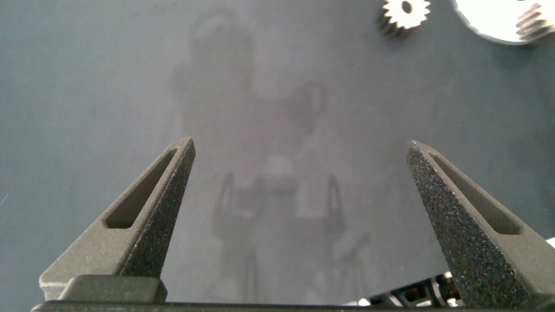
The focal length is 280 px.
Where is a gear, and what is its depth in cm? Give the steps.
Location: (405, 13)
Endpoints: (383, 16), (425, 16)
Size in pixels = 425 − 383 = 42 px
Real size ≈ 4.1 cm
Distance = focal length × real size / size in pixels = 280 × 4.1 / 42 = 27.3 cm
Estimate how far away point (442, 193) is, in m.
0.097
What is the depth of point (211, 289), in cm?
27.6
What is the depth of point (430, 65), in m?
0.302
